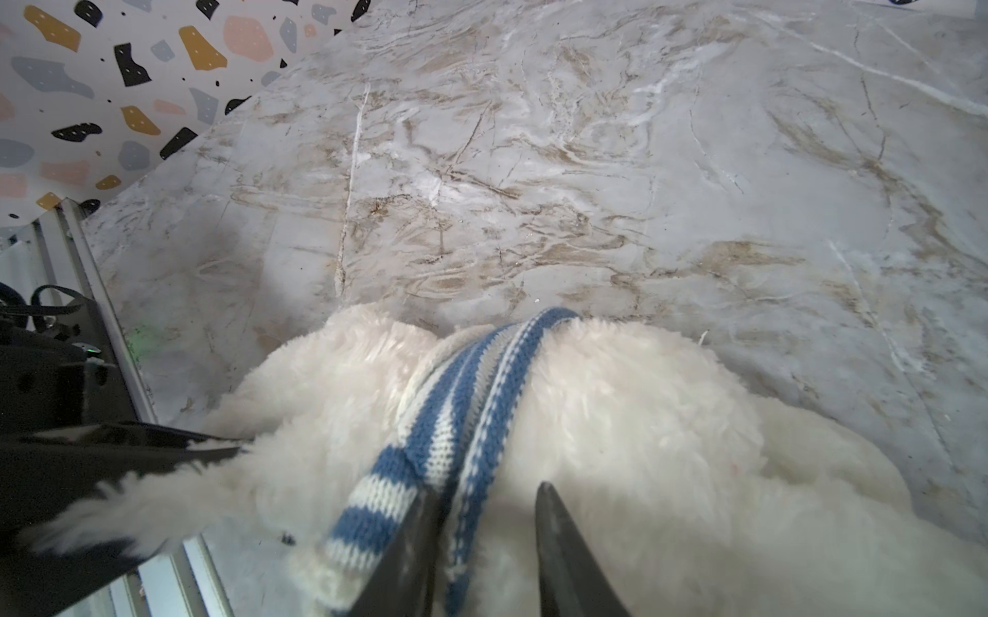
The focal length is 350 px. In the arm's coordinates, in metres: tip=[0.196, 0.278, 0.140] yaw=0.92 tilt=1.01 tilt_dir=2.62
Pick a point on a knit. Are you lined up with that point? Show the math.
Knit: pixel (444, 451)
Where the gripper would land if lowered straight down: (482, 502)
Gap right in the picture ≈ -0.008 m
Gap up in the picture ≈ 0.011 m
Picture right, in the arm's axes = (cos(yaw), sin(yaw)) = (cos(0.92), sin(0.92)) = (0.606, 0.796)
Picture up, in the arm's axes = (-sin(yaw), cos(yaw)) = (-0.796, 0.606)
Move = gap right × picture right + gap up × picture up = -0.008 × (0.606, 0.796) + 0.011 × (-0.796, 0.606) = (-0.014, 0.000) m
Goal = tip + move = (0.196, 0.278) + (-0.014, 0.000) = (0.182, 0.278) m
Distance to move = √((-0.014)² + 0.000²) = 0.014 m
Lined up (within 0.02 m)? 0.014 < 0.02, so yes
